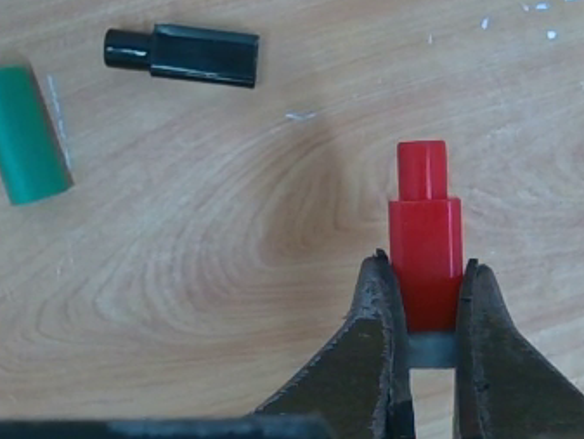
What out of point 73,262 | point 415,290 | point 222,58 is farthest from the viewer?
point 73,262

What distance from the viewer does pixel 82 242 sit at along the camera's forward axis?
193 millimetres

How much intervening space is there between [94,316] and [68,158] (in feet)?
0.128

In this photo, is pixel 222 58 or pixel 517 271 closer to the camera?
pixel 222 58

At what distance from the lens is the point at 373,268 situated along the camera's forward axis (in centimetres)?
13.7

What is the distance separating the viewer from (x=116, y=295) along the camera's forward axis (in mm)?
196

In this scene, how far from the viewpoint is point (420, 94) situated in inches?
7.38

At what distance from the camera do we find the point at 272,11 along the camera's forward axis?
184mm

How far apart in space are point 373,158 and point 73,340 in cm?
8.6

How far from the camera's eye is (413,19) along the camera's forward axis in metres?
0.184

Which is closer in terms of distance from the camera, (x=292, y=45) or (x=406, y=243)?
(x=406, y=243)

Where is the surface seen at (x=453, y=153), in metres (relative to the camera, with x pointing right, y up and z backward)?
(0.042, 0.017, -0.190)

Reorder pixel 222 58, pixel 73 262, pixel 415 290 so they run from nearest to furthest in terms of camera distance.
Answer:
1. pixel 415 290
2. pixel 222 58
3. pixel 73 262

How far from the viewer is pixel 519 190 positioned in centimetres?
19.2

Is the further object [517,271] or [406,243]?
[517,271]

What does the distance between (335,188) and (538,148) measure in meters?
0.054

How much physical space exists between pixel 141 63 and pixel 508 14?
0.295ft

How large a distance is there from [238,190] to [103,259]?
0.036 meters

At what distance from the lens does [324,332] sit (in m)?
0.198

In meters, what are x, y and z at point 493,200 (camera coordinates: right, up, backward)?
(0.053, 0.005, -0.192)

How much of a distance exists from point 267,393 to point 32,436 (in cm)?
16.7

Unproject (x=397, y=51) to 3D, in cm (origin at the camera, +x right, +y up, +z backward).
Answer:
(2.7, 4.2, -18.5)

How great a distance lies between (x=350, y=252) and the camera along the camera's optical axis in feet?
0.638
